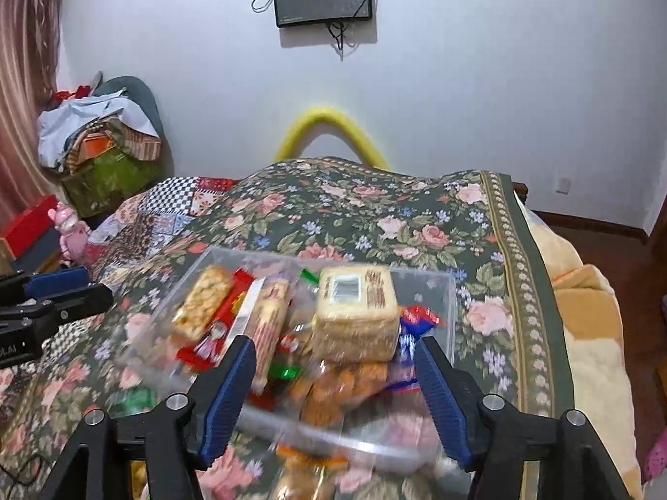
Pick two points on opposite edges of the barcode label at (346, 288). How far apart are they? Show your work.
Actual span ≈ 2.1 cm
Edges: (331, 289), (360, 288)
Span in the image = sqrt((360 - 331)^2 + (289 - 288)^2) = 29 px
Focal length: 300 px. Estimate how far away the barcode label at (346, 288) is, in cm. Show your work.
Depth = focal length * actual span / span in the image = 300 * 2.1 / 29 = 21.7 cm
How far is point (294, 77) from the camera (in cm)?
113.9
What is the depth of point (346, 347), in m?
0.192
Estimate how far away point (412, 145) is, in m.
1.281
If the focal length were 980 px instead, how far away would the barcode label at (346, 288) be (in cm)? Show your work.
Depth = focal length * actual span / span in the image = 980 * 2.1 / 29 = 71.0 cm
